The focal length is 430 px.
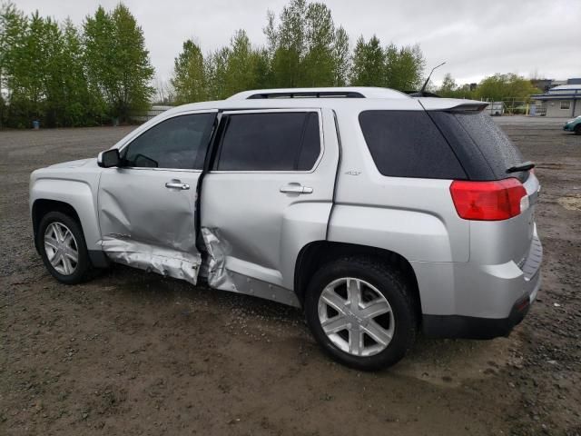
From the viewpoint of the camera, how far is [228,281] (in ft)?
11.1

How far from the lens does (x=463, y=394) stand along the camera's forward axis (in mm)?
2625

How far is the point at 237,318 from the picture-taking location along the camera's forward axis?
141 inches

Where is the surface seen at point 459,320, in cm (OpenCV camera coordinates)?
(99, 60, 251)

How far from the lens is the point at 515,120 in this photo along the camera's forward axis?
44.8 metres

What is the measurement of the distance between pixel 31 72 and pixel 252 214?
4388cm

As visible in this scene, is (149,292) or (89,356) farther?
(149,292)

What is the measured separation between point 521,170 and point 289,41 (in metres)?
42.7

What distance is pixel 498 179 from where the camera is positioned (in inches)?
96.0

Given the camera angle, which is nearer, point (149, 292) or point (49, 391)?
point (49, 391)

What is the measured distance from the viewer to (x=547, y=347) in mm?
3111

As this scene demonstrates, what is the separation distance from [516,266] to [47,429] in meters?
2.81

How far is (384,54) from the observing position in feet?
165

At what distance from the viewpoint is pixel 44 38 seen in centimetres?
3950

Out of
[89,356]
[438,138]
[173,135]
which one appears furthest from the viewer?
[173,135]

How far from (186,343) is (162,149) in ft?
5.43

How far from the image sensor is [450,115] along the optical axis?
8.41 feet

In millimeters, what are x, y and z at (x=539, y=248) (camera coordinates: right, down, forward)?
(1793, 219, 3068)

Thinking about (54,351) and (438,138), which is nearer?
(438,138)

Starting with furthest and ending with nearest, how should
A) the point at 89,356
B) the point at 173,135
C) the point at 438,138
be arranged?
the point at 173,135
the point at 89,356
the point at 438,138

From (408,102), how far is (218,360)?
2.16 m

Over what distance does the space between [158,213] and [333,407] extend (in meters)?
2.06

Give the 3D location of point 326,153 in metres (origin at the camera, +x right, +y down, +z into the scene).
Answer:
(0.24, -0.43, 2.84)
